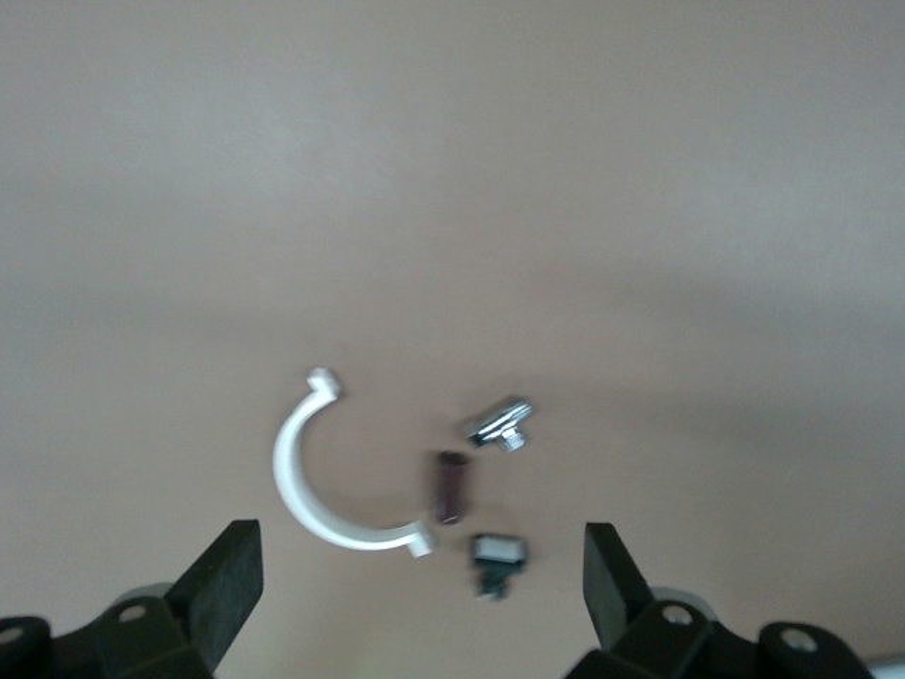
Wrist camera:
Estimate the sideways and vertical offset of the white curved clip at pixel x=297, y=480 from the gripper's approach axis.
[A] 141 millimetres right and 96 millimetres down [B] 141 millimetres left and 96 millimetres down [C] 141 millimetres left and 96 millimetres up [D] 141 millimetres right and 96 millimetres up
[B]
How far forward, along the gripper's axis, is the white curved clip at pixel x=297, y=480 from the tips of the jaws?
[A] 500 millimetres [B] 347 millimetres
[B]
